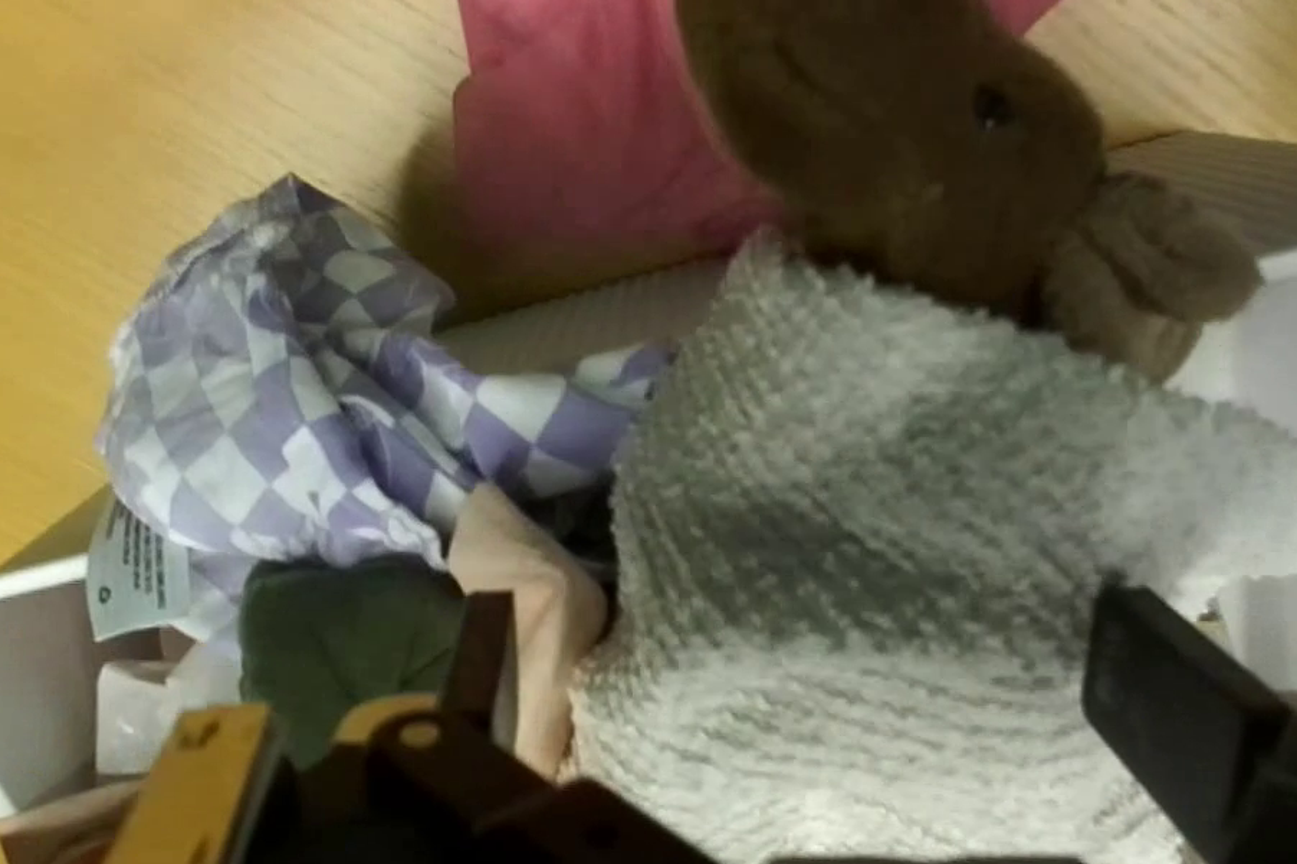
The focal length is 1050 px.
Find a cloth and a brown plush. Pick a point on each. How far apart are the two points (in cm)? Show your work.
Cloth: at (305, 436), depth ≈ 20.4 cm
Brown plush: at (905, 120), depth ≈ 14.9 cm
Offset in the image plane ≈ 10.9 cm
Depth offset = 20.4 − 14.9 = 5.5 cm
Distance = √(offset in the image plane² + depth offset²) = √(10.9² + 5.5²) = 12.2 cm
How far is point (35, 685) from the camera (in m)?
0.27
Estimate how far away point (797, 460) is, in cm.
15.6
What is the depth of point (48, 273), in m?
0.37
